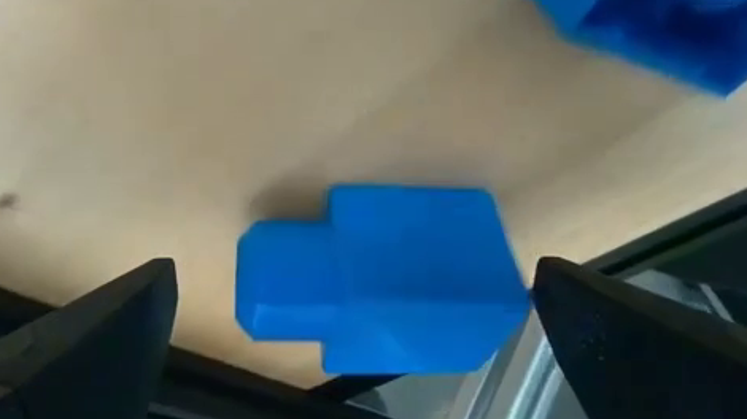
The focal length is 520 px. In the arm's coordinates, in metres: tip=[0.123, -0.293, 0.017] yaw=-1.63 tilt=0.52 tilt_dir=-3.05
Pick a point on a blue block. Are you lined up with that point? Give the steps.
Blue block: at (387, 281)
Going straight down, the gripper lands at: (352, 283)
Error right in the image ≈ 0.005 m
Error up in the image ≈ 0.009 m
Image right, in the arm's axes = (cos(yaw), sin(yaw)) = (cos(-1.63), sin(-1.63)) = (-0.059, -0.998)
Image up, in the arm's axes = (-sin(yaw), cos(yaw)) = (0.998, -0.059)
Move = error right · image right + error up · image up = 0.005 · (-0.059, -0.998) + 0.009 · (0.998, -0.059) = (0.009, -0.006) m
New position = tip + move = (0.123, -0.293) + (0.009, -0.006) = (0.132, -0.299) m
Length of the move = √(0.009² + (-0.006)²) = 0.011 m
Lined up (within 0.02 m)? 0.011 < 0.02, so yes
